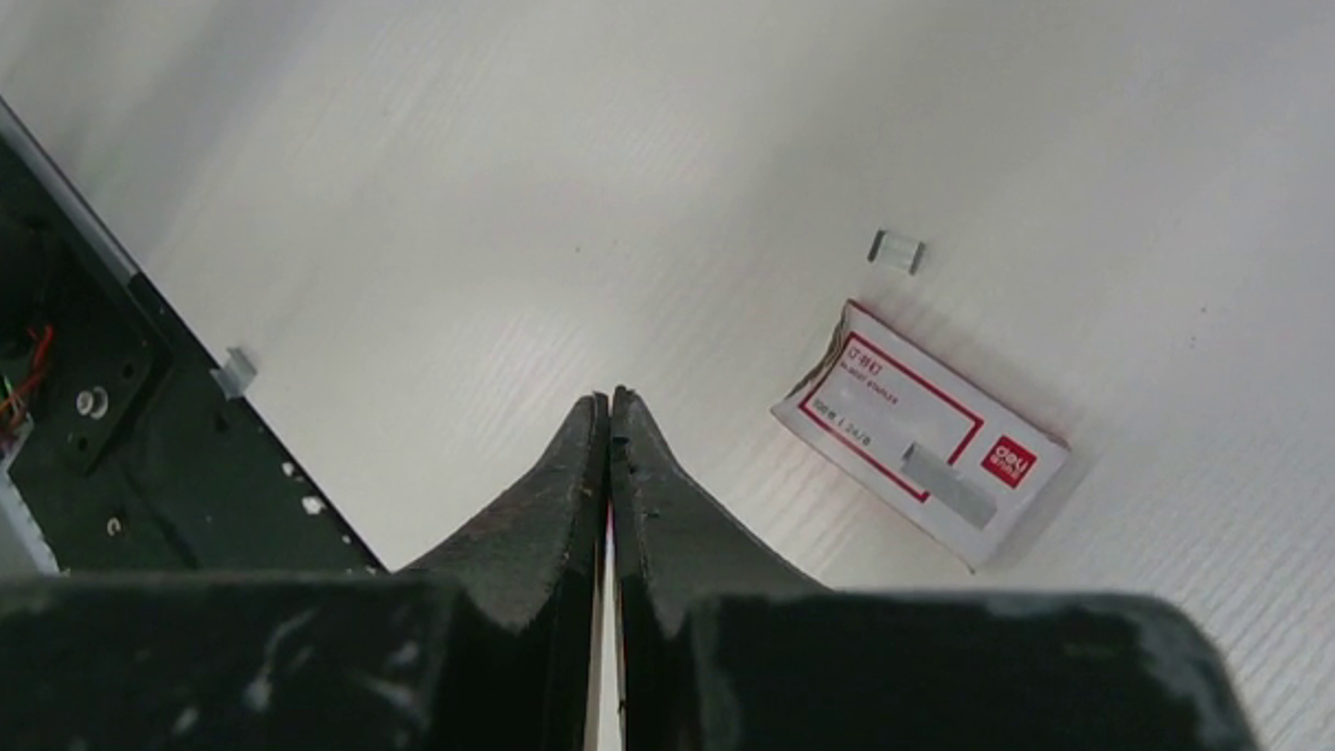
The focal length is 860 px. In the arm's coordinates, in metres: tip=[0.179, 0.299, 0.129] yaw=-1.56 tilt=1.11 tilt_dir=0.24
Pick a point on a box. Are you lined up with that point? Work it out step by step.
Box: pixel (956, 462)
Spot straight below the gripper: (779, 431)
Error right in the image ≈ 0.049 m
Error up in the image ≈ -0.009 m
Image right, in the arm's axes = (cos(yaw), sin(yaw)) = (cos(-1.56), sin(-1.56)) = (0.011, -1.000)
Image up, in the arm's axes = (-sin(yaw), cos(yaw)) = (1.000, 0.011)
Move = error right · image right + error up · image up = 0.049 · (0.011, -1.000) + (-0.009) · (1.000, 0.011) = (-0.008, -0.049) m
New position = tip + move = (0.179, 0.299) + (-0.008, -0.049) = (0.171, 0.250) m
Distance to move = √((-0.008)² + (-0.049)²) = 0.050 m
Lined up (within 0.02 m)? 0.050 ≥ 0.02, so no
